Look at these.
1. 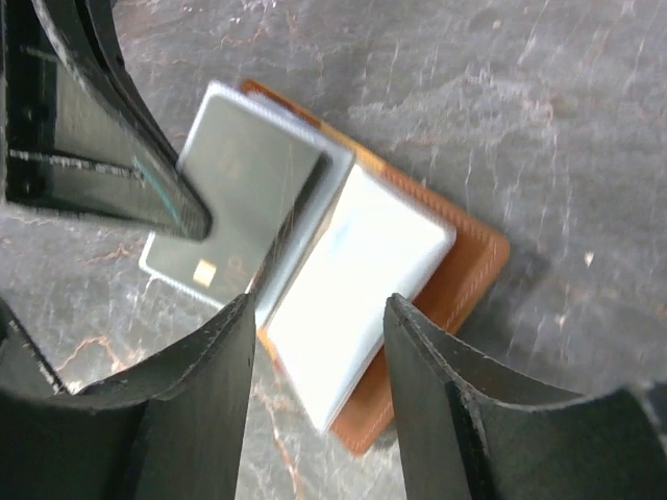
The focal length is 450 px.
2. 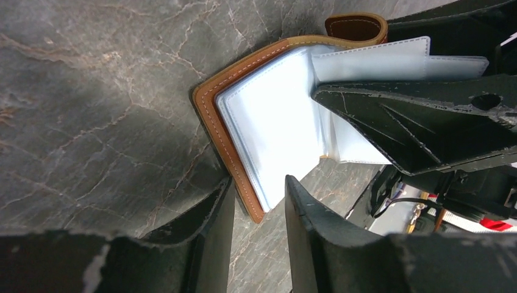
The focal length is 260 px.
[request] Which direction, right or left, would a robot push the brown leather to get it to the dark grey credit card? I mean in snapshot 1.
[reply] Left
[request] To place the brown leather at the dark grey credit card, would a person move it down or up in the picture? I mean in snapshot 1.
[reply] Up
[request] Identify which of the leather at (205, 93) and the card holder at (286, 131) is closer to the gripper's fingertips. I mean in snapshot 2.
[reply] The card holder
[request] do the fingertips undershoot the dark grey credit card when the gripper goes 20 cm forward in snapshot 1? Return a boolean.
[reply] False
